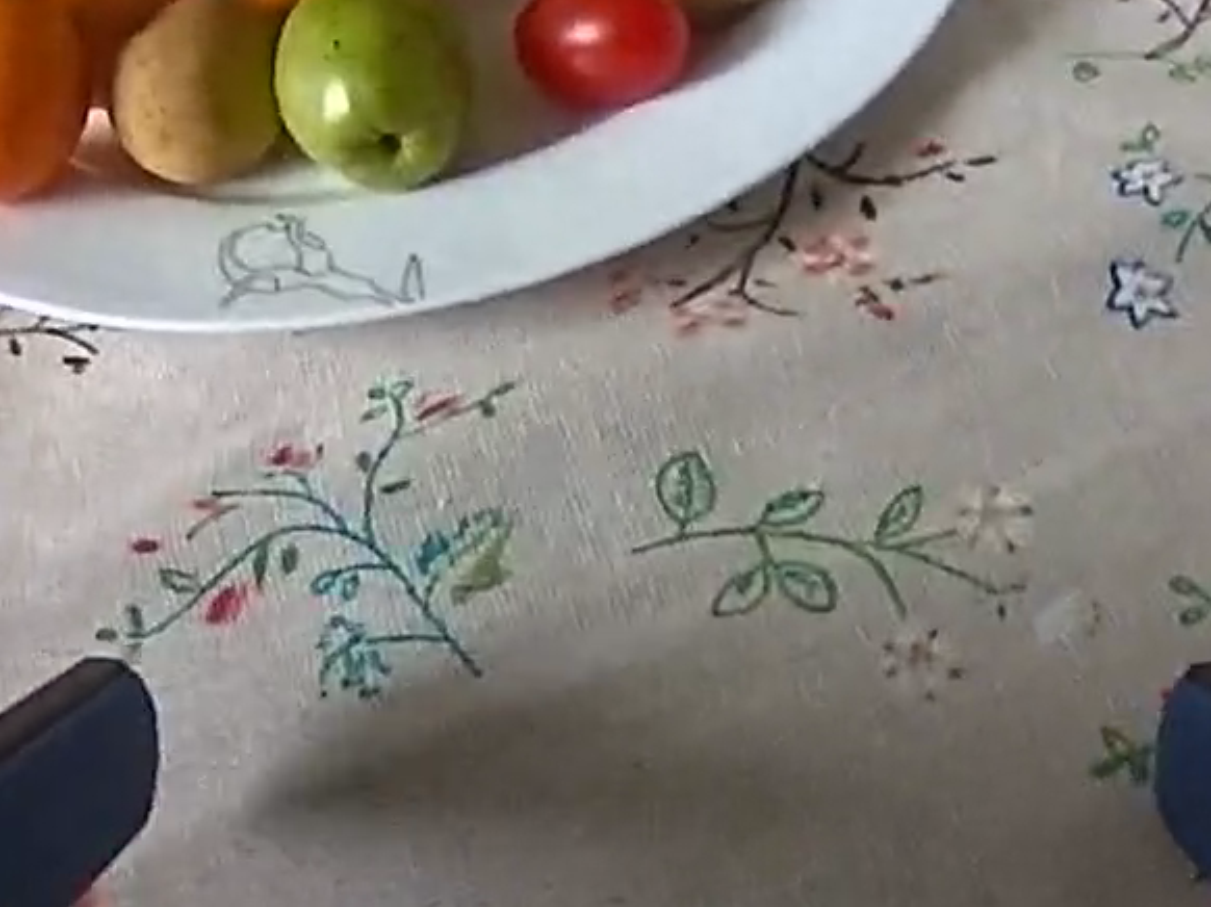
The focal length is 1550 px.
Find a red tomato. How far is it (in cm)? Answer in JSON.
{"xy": [598, 36], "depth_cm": 21.7}
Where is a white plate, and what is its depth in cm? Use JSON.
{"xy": [275, 252], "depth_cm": 20.4}
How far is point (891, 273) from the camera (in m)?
0.20
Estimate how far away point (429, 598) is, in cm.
17.8
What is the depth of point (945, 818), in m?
0.15
